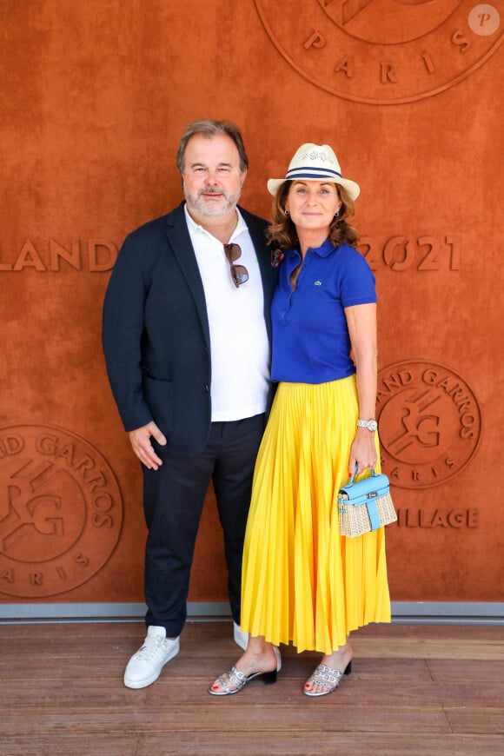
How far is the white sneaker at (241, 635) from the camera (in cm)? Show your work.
Edges: (234, 623), (245, 651)
Actual size parallel to the image plane ≈ 12.2 cm
Size in the image = √((245 − 234)² + (651 − 623)²) = 30 px
Focal length ≈ 650 px
Distance = focal length × actual size ÷ size in the image = 650 × 12.2 ÷ 30 = 264.3 cm
